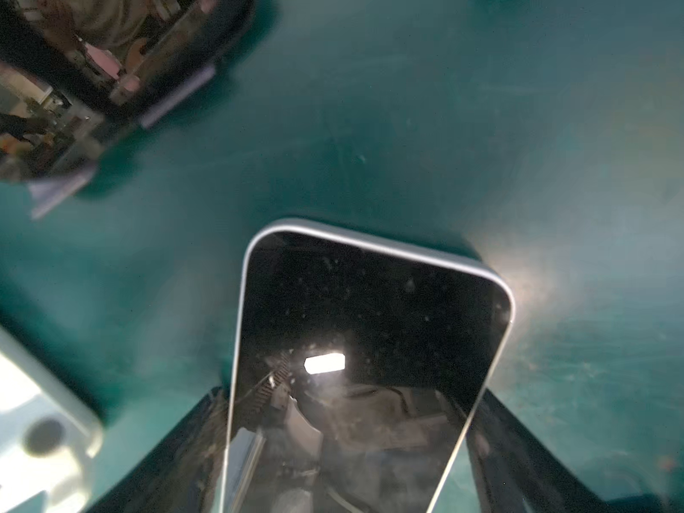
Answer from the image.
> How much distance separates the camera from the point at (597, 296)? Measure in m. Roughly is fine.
0.08 m
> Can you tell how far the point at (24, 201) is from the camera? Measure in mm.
77 mm
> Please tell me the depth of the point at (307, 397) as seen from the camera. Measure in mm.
86 mm
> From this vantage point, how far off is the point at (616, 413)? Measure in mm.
99 mm
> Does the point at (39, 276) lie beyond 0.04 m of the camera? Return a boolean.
true
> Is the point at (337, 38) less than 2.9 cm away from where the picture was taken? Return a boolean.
false
